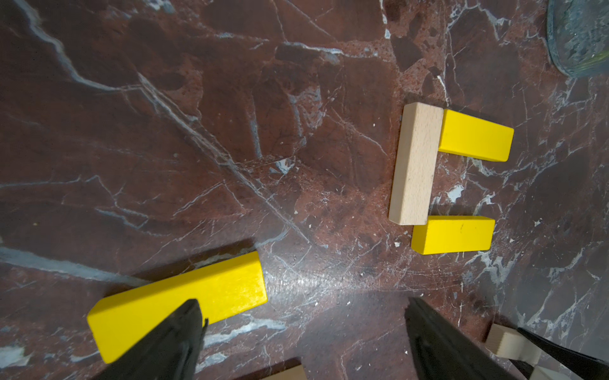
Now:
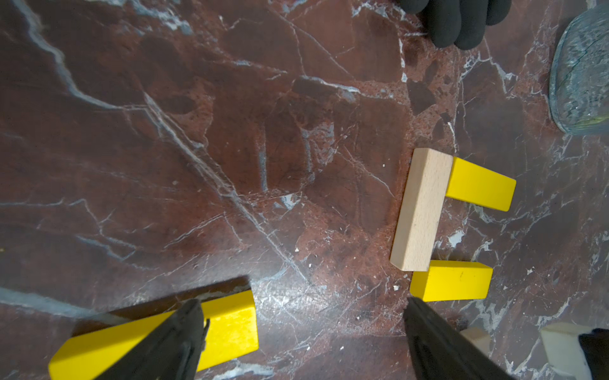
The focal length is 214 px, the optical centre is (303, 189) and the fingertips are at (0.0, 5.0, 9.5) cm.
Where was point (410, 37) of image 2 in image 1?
out of view
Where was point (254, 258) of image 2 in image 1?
[256, 221]
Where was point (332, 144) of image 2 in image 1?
[320, 107]
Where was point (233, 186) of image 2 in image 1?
[229, 155]
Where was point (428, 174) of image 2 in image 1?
[418, 128]
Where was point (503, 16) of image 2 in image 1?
out of view
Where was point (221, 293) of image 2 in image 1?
[229, 255]
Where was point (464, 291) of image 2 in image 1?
[466, 243]
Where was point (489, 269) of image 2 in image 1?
[491, 221]
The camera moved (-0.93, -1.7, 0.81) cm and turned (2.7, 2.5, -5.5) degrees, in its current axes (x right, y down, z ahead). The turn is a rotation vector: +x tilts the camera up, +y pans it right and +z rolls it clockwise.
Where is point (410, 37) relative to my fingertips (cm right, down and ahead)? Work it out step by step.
In image 1: out of view, so can't triangulate
Estimated depth ≈ 15.5 cm
Right of the camera ≈ 7.8 cm
Down from the camera ≈ -10.4 cm
Offset = (right, down, depth) − fingertips = (7.8, -10.4, 15.5) − (0.0, 5.0, 9.5) = (7.8, -15.4, 6.0) cm
Between the fingers? no
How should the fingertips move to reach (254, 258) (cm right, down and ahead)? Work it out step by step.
In image 1: (256, 221)
Lens distortion: small
With the camera's turn undone = (256, 221) rotated by (-2.7, -2.5, 5.5) degrees = (242, 227)
Disparity in y = 227 − 258 = -31 px
Pixels from centre = 227 − 189 = 38 px
Depth = (focal length × move down − pixels from centre × move ahead) ÷ disparity = (214 × (-1.7) − 38 × 0.81) ÷ (-31) = (-363.8 − 30.78) ÷ (-31) = -394.58 ÷ (-31) = 12.7 cm
Right of the camera ≈ -2.9 cm
Down from the camera ≈ 3.9 cm
Offset = (right, down, depth) − fingertips = (-2.9, 3.9, 12.7) − (0.0, 5.0, 9.5) = (-2.9, -1.1, 3.2) cm
Between the fingers? no
